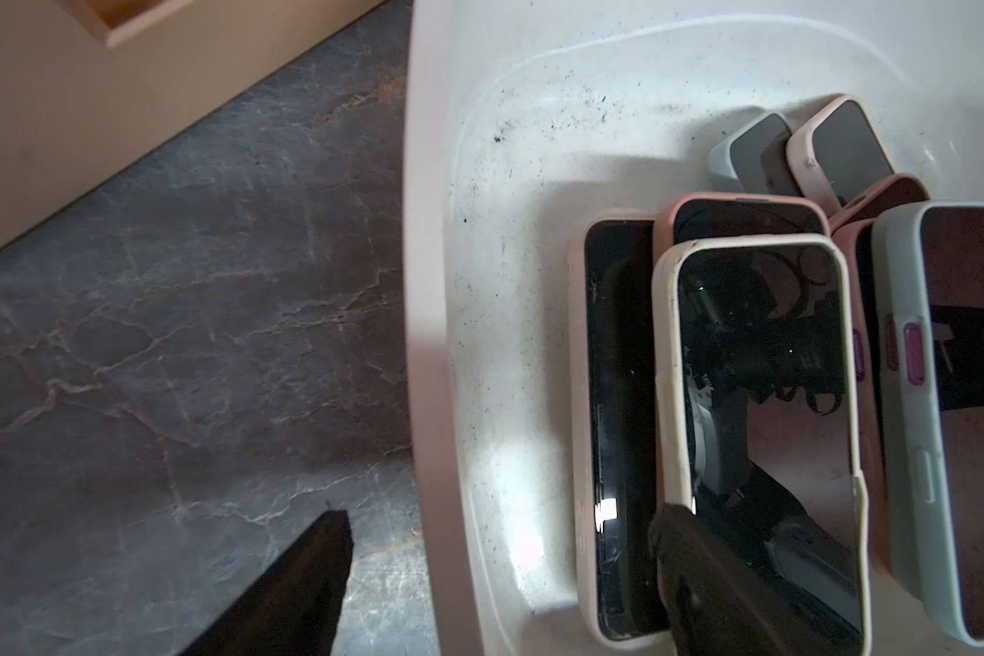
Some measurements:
Query: How far do the arm's fingertips sit from the cream-cased phone near 757,410? Use cm.
Result: About 9.6 cm from the cream-cased phone near 757,410.
